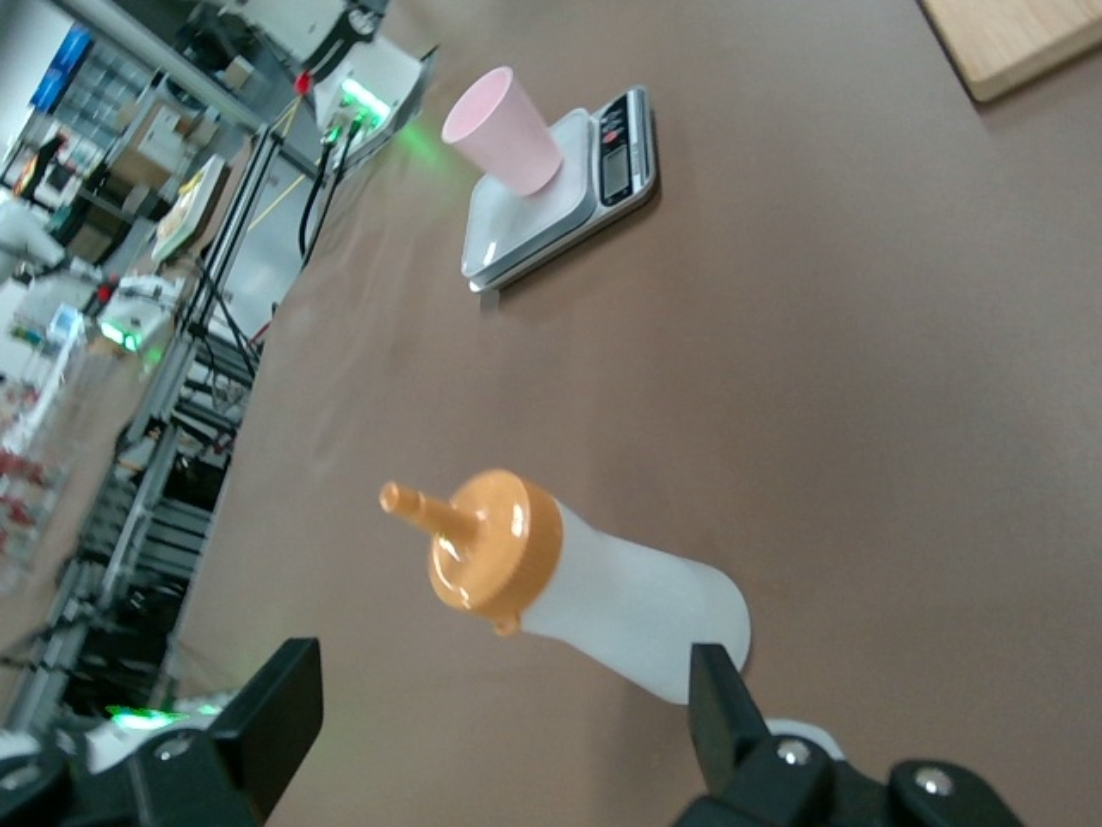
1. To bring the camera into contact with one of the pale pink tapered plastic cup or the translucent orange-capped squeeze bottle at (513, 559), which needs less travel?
The translucent orange-capped squeeze bottle.
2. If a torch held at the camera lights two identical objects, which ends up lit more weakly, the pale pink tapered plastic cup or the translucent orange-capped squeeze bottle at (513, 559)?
The pale pink tapered plastic cup.
